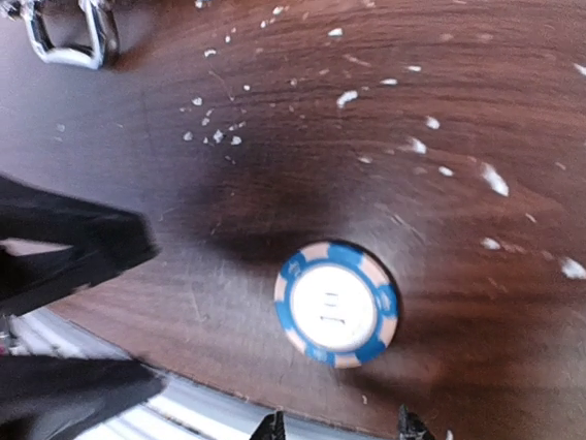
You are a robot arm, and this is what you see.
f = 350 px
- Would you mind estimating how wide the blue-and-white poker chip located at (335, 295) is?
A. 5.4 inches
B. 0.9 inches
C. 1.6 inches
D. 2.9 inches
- C
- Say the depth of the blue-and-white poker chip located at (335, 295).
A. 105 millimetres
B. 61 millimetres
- A
